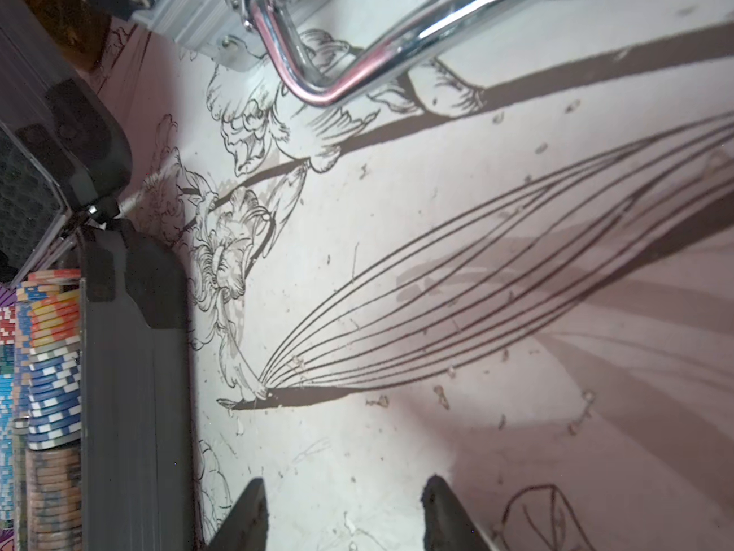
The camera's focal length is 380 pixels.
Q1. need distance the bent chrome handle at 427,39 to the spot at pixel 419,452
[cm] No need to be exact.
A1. 10 cm

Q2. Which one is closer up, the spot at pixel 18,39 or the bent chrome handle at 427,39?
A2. The bent chrome handle at 427,39

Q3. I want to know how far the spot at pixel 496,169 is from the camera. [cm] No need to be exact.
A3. 10 cm

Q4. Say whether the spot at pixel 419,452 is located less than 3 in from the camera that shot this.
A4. No

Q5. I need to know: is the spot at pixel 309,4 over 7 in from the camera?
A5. No

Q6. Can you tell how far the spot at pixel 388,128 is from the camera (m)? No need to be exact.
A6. 0.12 m

